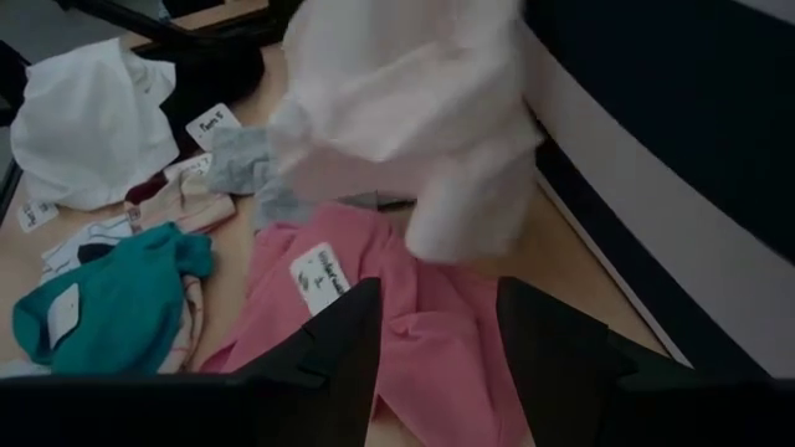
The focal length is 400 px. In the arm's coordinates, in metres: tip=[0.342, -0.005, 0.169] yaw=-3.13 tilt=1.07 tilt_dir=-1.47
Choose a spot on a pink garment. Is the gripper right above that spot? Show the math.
Pink garment: at (445, 389)
Going straight down, the gripper lands at: (460, 427)
Gap right in the picture: about -0.007 m
Gap up in the picture: about 0.019 m
Picture right, in the arm's axes = (cos(yaw), sin(yaw)) = (cos(-3.13), sin(-3.13)) = (-1.000, -0.012)
Picture up, in the arm's axes = (-sin(yaw), cos(yaw)) = (0.012, -1.000)
Move = gap right * picture right + gap up * picture up = -0.007 * (-1.000, -0.012) + 0.019 * (0.012, -1.000) = (0.007, -0.019) m
Target = tip + move = (0.342, -0.005) + (0.007, -0.019) = (0.349, -0.024) m
Distance to move = sqrt(0.007^2 + (-0.019)^2) = 0.02025 m
Lined up (within 0.02 m)? 0.02025 >= 0.02, so no
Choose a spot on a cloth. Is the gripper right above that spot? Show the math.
Cloth: at (92, 140)
Going straight down, the gripper lands at: (460, 427)
Gap right in the picture: about -0.328 m
Gap up in the picture: about 0.252 m
Picture right, in the arm's axes = (cos(yaw), sin(yaw)) = (cos(-3.13), sin(-3.13)) = (-1.000, -0.012)
Picture up, in the arm's axes = (-sin(yaw), cos(yaw)) = (0.012, -1.000)
Move = gap right * picture right + gap up * picture up = -0.328 * (-1.000, -0.012) + 0.252 * (0.012, -1.000) = (0.331, -0.248) m
Target = tip + move = (0.342, -0.005) + (0.331, -0.248) = (0.673, -0.253) m
Distance to move = sqrt(0.331^2 + (-0.248)^2) = 0.414 m
Lined up (within 0.02 m)? 0.414 >= 0.02, so no
